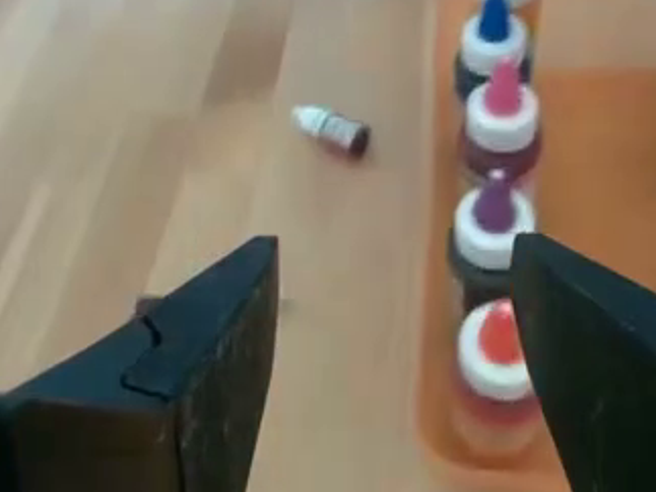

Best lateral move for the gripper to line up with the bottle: right.
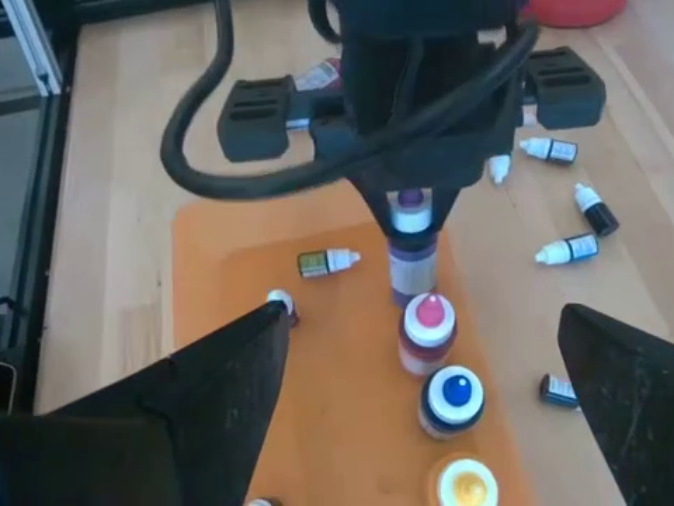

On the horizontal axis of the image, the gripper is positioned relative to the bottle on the left.
